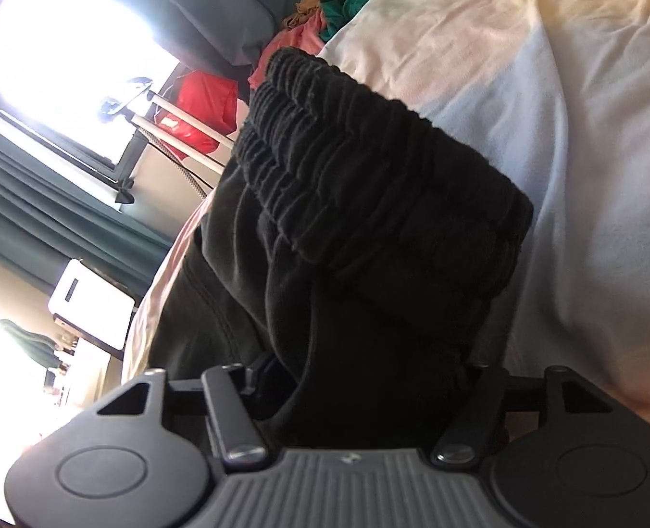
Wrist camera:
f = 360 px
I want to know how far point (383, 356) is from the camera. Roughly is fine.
0.08 m
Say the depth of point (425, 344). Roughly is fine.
0.08 m
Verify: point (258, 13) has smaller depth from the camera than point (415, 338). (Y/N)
N
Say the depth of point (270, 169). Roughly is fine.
0.09 m
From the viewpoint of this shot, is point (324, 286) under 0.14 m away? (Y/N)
Y
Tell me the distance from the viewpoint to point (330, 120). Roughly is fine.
0.08 m
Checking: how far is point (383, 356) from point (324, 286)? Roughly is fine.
0.02 m
